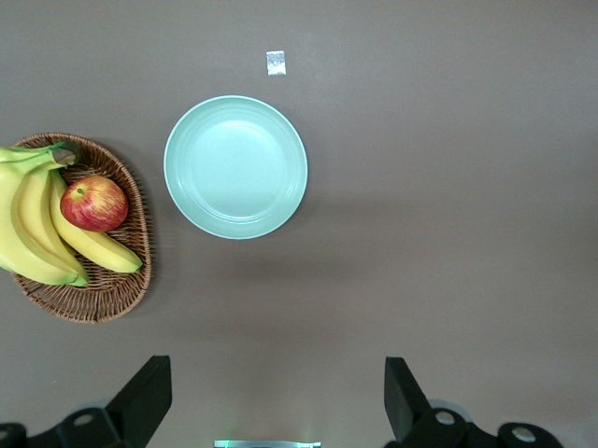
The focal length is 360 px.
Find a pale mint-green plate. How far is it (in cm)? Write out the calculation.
Location: (235, 159)
Opposite edges: (163, 167), (306, 167)
Apparent span = 306 - 163 = 143 px
Physical span ≈ 19.8 cm
Distance from the camera = focal length × physical span / apparent span = 360 × 19.8 / 143 = 49.8 cm
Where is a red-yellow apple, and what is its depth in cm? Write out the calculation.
Location: (94, 204)
Opposite edges: (75, 224), (115, 184)
Apparent span = √((115 - 75)² + (224 - 184)²) = 57 px
Physical span ≈ 7.2 cm
Distance from the camera = focal length × physical span / apparent span = 360 × 7.2 / 57 = 45.5 cm
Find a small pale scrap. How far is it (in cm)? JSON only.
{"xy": [277, 67], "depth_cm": 48.8}
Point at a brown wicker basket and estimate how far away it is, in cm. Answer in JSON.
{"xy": [110, 294], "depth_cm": 56.1}
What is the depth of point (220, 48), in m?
0.480
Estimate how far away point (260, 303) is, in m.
0.581
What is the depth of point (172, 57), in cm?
48.2
